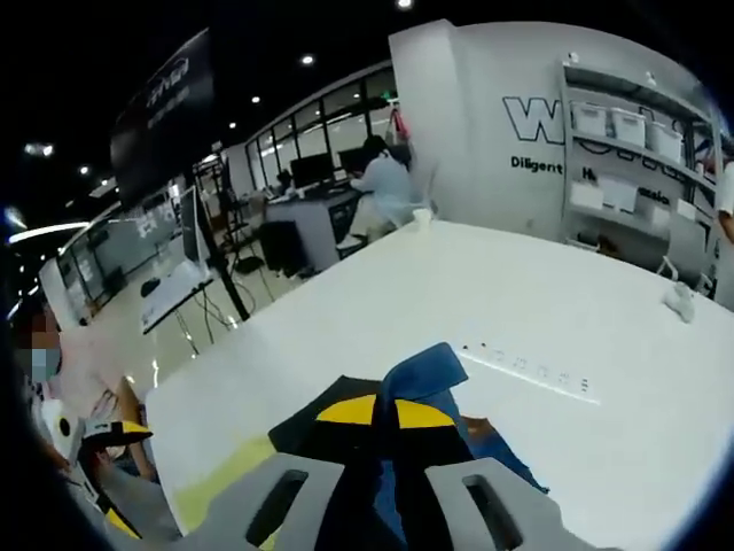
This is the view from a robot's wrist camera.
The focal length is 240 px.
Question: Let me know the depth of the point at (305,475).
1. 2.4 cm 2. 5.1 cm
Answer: 2

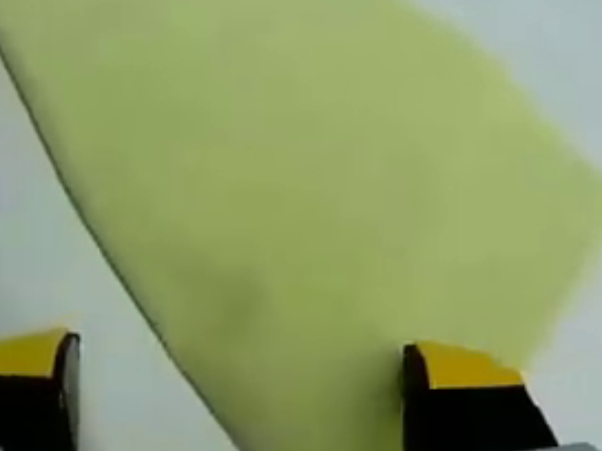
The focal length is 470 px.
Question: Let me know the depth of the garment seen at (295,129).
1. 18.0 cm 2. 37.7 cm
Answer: 1

